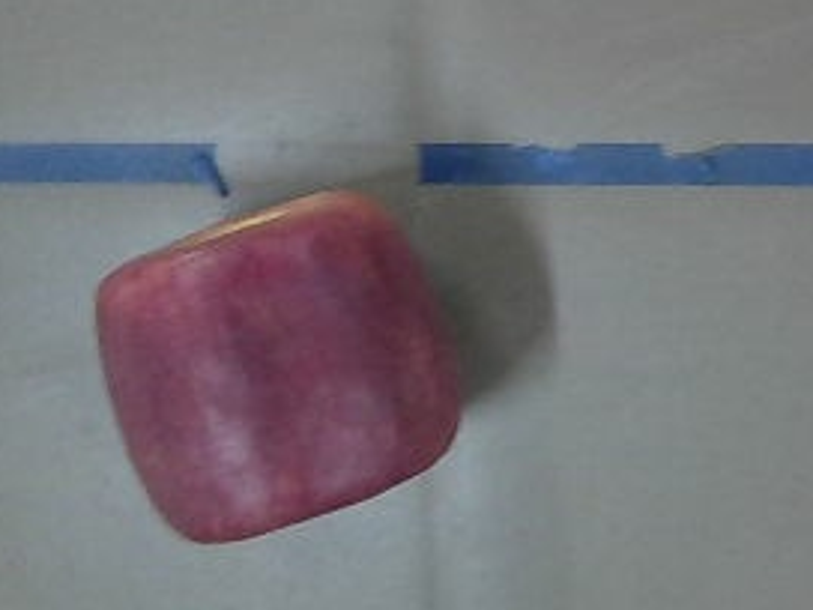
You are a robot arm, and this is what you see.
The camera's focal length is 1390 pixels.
Operator: Ignore everything else; how wide is the maroon apple?
Robot: around 0.071 meters
